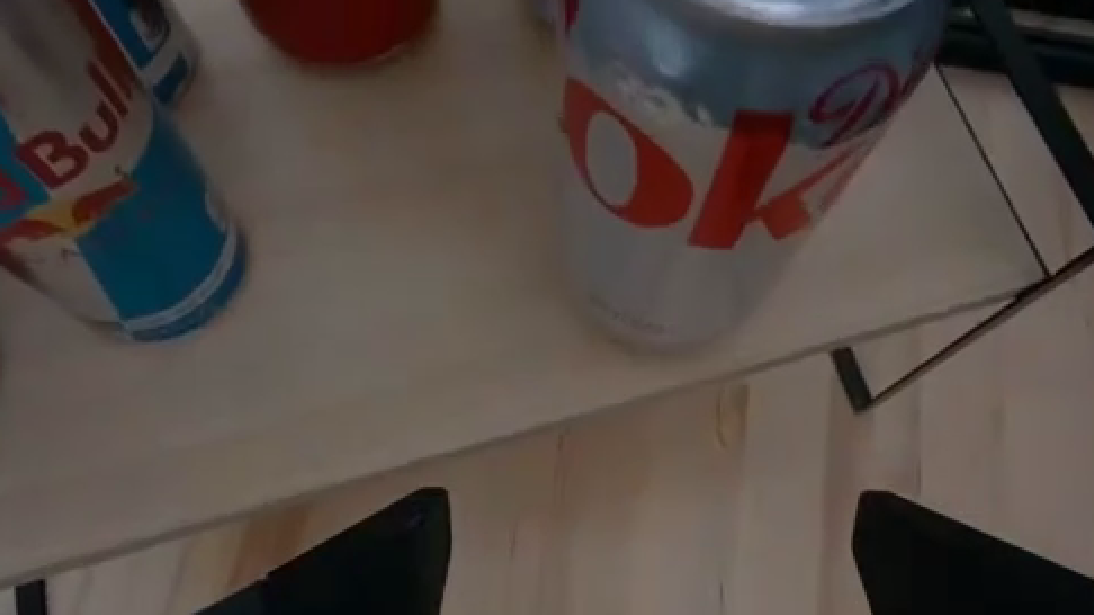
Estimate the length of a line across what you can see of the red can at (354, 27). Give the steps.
Actual size: about 5.1 cm
Opposite edges: (257, 27), (426, 27)
Apparent size = 426 - 257 = 169 px
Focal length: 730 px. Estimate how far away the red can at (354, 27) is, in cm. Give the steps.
Depth = focal length * actual size / apparent size = 730 * 5.1 / 169 = 22.0 cm
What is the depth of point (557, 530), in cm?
35.0
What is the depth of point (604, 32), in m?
0.12
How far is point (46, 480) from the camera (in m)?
0.20
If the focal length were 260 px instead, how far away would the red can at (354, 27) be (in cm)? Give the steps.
Depth = focal length * actual size / apparent size = 260 * 5.1 / 169 = 7.8 cm
